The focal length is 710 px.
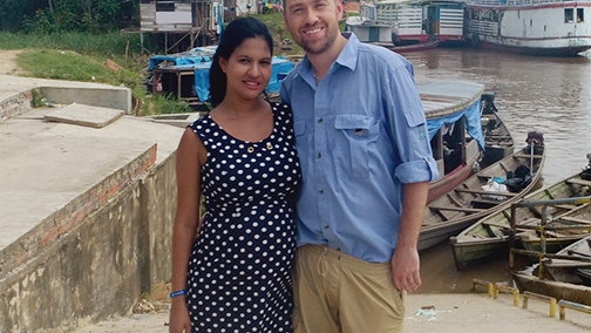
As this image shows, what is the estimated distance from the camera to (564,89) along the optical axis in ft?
94.3

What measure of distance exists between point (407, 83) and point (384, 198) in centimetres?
38

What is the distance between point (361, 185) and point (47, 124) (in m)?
7.31

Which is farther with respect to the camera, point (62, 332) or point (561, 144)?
point (561, 144)

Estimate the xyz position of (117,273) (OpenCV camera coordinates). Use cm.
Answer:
(-145, 88, 606)

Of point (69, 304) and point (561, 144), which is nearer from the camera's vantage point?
point (69, 304)

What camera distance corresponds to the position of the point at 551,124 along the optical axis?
854 inches

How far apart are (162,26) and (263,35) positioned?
84.5ft

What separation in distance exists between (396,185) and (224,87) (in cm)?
66

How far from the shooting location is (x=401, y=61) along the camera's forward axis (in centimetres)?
232

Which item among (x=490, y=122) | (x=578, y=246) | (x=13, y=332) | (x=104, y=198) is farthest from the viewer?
(x=490, y=122)

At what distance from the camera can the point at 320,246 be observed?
2.31 m

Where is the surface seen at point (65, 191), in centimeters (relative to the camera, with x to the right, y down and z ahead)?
(-171, 19, 553)

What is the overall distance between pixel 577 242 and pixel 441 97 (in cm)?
492

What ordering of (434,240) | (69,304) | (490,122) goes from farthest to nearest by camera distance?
(490,122), (434,240), (69,304)

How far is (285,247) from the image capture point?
2302 millimetres

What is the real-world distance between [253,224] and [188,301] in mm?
347

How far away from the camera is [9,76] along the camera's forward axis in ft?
40.8

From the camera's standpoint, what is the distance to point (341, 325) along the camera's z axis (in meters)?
2.30

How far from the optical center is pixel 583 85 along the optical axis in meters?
29.8

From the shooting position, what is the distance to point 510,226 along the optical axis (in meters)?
8.76

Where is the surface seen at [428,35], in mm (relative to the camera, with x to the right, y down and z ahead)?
(8462, -8300, 44339)

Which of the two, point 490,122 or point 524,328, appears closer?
point 524,328
